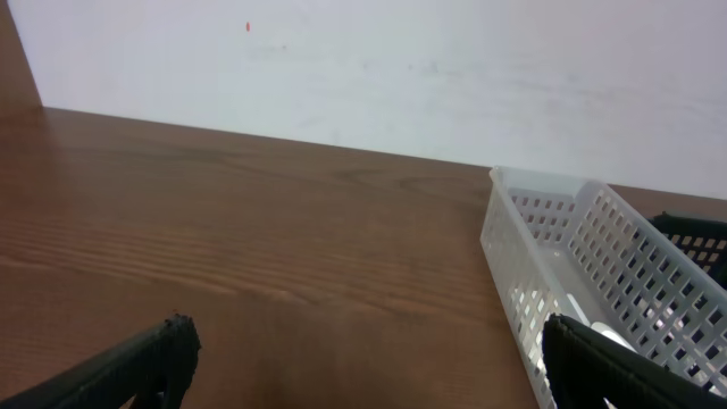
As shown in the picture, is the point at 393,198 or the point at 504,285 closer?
the point at 504,285

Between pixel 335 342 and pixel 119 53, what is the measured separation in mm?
559

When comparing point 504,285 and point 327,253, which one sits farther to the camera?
point 327,253

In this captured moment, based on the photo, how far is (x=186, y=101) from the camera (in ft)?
1.94

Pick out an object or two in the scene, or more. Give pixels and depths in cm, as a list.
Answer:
- white wall (398,68): 54.3 cm

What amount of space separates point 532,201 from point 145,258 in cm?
40.0

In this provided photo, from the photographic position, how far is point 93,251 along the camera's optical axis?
340 mm

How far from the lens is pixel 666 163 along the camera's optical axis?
0.60 metres

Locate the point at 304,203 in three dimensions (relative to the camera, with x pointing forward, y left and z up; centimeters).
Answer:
(45.4, 7.5, 0.1)

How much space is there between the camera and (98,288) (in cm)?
30.5

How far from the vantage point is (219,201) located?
436 mm

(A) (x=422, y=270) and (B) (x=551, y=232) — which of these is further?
(B) (x=551, y=232)

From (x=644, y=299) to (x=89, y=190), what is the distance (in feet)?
1.90

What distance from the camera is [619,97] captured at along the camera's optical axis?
1.790 ft

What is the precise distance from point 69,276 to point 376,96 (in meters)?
0.43

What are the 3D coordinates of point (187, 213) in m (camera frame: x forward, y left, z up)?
(0.408, 0.198, -0.009)

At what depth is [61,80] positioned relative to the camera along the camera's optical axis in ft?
1.92

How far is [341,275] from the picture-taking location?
0.35 meters
